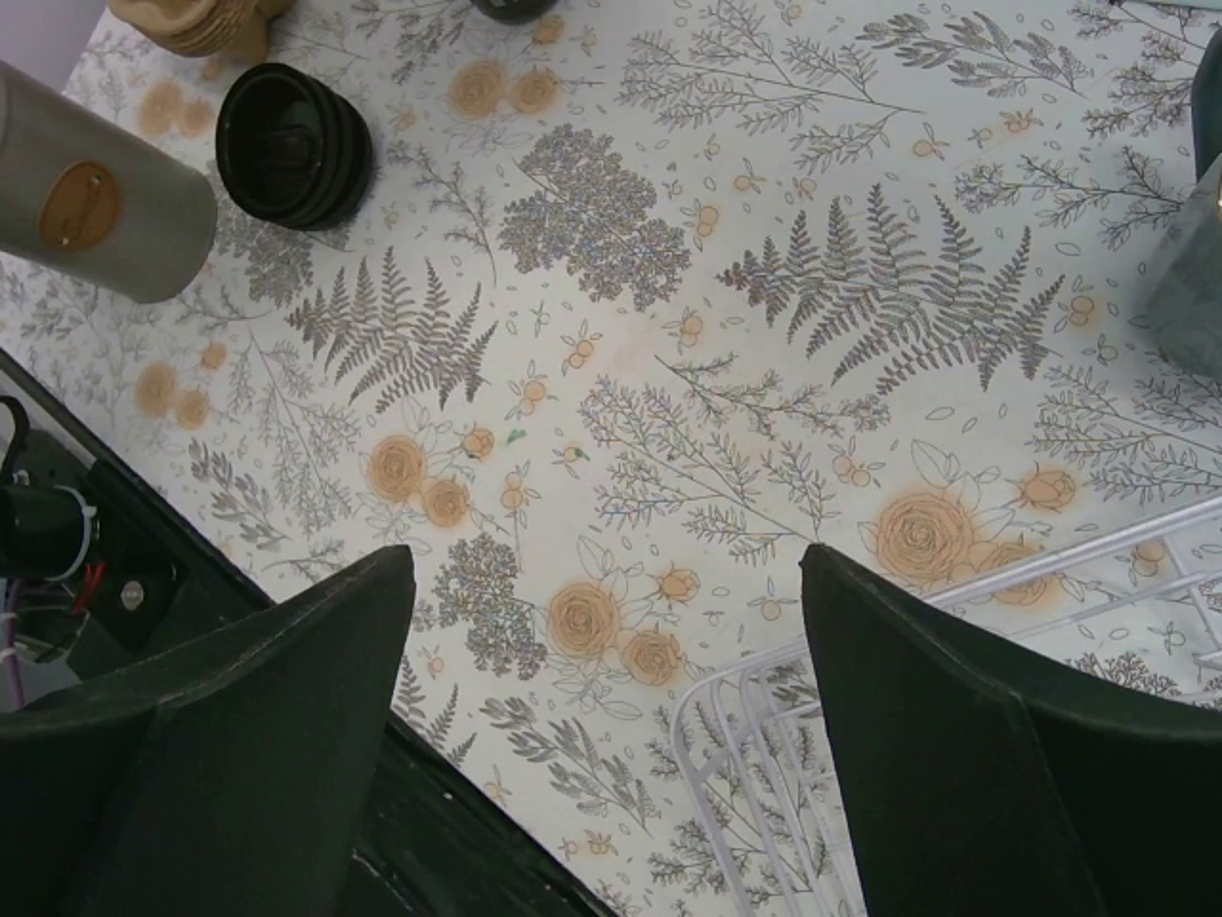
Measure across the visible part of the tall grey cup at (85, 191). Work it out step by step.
True size ≈ 9.7 cm
Endpoints: (45, 265), (120, 129)
Size in the image = √((120 − 45)² + (265 − 129)²) = 155 px
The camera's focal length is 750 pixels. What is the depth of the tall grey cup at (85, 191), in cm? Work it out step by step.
Depth = focal length × true size ÷ size in the image = 750 × 9.7 ÷ 155 = 46.9 cm
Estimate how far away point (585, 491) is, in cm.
40.1
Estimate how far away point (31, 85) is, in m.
0.422
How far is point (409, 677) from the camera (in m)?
0.423
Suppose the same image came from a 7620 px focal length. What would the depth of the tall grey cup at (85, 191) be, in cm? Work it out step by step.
Depth = focal length × true size ÷ size in the image = 7620 × 9.7 ÷ 155 = 476.9 cm
